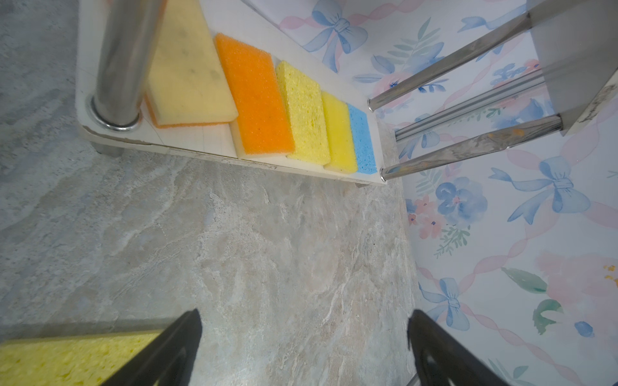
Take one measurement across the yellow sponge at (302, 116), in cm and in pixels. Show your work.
True span ≈ 12.4 cm
Edge pixels: (296, 69), (309, 162)
Span in the image = √((309 − 296)² + (162 − 69)²) = 94 px
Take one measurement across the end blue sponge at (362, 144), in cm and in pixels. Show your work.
True span ≈ 12.3 cm
Edge pixels: (356, 108), (367, 174)
Span in the image = √((367 − 356)² + (174 − 108)²) = 67 px
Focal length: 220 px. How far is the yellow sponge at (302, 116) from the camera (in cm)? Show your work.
Depth = focal length × true span / span in the image = 220 × 12.4 / 94 = 29.0 cm
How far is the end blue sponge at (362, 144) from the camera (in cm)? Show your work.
Depth = focal length × true span / span in the image = 220 × 12.3 / 67 = 40.4 cm
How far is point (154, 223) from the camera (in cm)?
21.8
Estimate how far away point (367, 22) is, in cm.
46.1
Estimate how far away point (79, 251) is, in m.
0.178
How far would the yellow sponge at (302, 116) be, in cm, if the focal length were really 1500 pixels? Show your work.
Depth = focal length × true span / span in the image = 1500 × 12.4 / 94 = 197.9 cm
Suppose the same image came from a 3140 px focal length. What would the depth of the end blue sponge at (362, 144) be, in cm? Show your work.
Depth = focal length × true span / span in the image = 3140 × 12.3 / 67 = 576.4 cm
